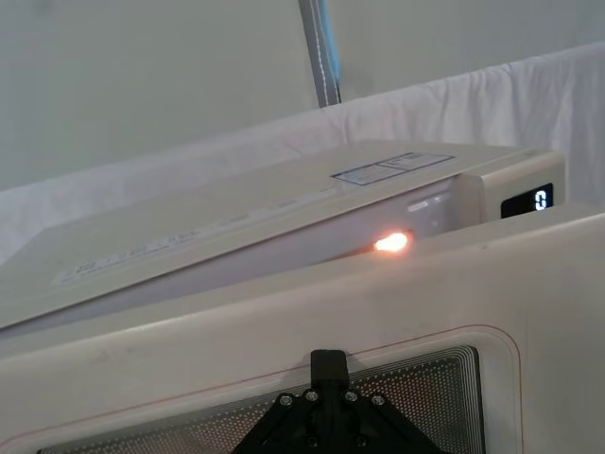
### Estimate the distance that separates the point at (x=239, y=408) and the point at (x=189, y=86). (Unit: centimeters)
around 70.3 cm

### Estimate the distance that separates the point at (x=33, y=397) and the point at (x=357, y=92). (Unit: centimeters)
around 82.2 cm

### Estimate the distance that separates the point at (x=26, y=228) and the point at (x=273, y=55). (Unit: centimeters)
around 55.4 cm

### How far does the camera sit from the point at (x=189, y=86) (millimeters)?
around 740 mm

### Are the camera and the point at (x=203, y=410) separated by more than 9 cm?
yes

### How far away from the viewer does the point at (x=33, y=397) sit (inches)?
around 6.5 in

